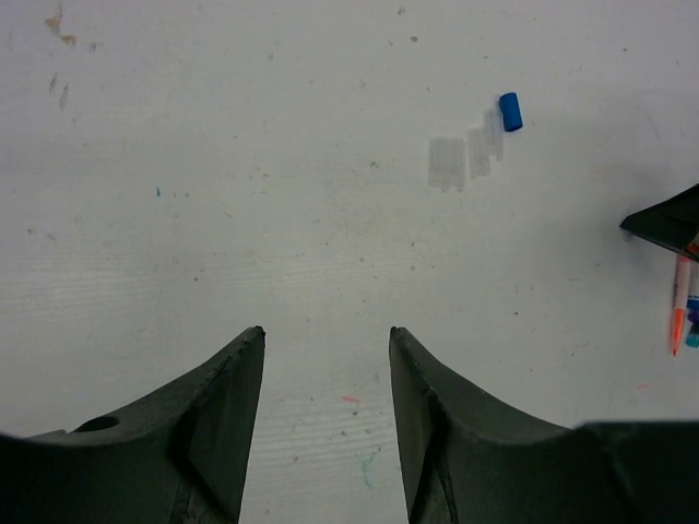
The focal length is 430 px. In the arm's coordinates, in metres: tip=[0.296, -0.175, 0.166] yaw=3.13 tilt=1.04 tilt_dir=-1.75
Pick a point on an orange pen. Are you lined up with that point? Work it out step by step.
Orange pen: at (678, 326)
Where the gripper would land if lowered vertically: (281, 337)
Gap right in the image ≈ 0.374 m
Gap up in the image ≈ 0.010 m
Image right, in the arm's axes = (cos(yaw), sin(yaw)) = (cos(3.13), sin(3.13)) = (-1.000, 0.012)
Image up, in the arm's axes = (-sin(yaw), cos(yaw)) = (-0.012, -1.000)
Move = gap right · image right + gap up · image up = 0.374 · (-1.000, 0.012) + 0.010 · (-0.012, -1.000) = (-0.374, -0.006) m
New position = tip + move = (0.296, -0.175) + (-0.374, -0.006) = (-0.078, -0.181) m
Distance to move = √((-0.374)² + (-0.006)²) = 0.374 m
Lined up (within 0.02 m)? 0.374 ≥ 0.02, so no
